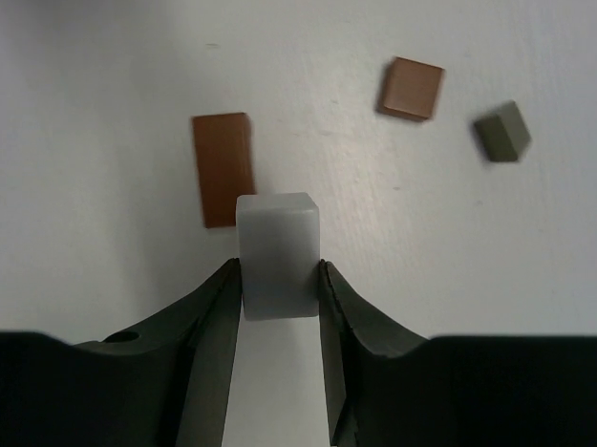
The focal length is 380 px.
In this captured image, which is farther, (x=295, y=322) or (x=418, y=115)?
(x=295, y=322)

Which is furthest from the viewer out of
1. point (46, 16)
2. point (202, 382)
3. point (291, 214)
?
point (46, 16)

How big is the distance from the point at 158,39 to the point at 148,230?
113mm

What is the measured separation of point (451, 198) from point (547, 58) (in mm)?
101

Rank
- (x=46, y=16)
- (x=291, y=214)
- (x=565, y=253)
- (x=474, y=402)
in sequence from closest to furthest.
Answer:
(x=474, y=402)
(x=291, y=214)
(x=46, y=16)
(x=565, y=253)

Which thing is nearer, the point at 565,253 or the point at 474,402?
the point at 474,402

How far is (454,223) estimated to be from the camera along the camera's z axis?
23.7cm

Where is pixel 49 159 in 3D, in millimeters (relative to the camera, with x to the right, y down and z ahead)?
(-150, -39, 223)

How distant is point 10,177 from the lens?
0.732 feet

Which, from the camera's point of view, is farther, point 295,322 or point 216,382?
point 295,322

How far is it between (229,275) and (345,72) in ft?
0.506

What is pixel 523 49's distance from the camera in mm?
224

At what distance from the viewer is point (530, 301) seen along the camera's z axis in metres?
0.245

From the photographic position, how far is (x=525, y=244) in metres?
0.240

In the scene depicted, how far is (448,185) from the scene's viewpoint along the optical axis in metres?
0.233

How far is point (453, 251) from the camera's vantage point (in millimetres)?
239

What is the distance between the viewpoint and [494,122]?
0.210 meters

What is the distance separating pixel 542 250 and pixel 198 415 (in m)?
0.241

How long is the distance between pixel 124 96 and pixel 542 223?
0.270 m

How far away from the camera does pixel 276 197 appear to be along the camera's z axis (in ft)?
0.509

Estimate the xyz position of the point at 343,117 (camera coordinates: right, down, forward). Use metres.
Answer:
(0.027, -0.063, 0.226)

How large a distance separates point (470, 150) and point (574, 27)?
3.67 inches

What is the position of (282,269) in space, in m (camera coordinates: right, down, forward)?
(-0.006, 0.017, 0.139)
